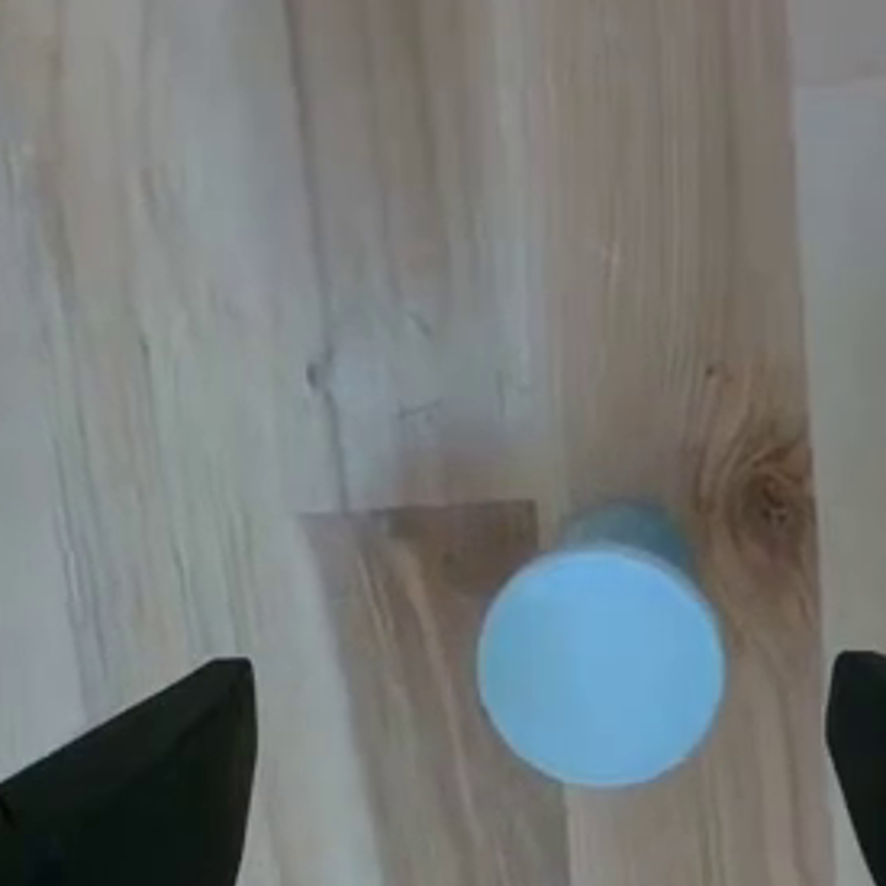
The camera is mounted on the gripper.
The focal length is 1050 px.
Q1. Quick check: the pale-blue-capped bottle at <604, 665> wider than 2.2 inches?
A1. no

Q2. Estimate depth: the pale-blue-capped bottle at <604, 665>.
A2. around 0.110 meters

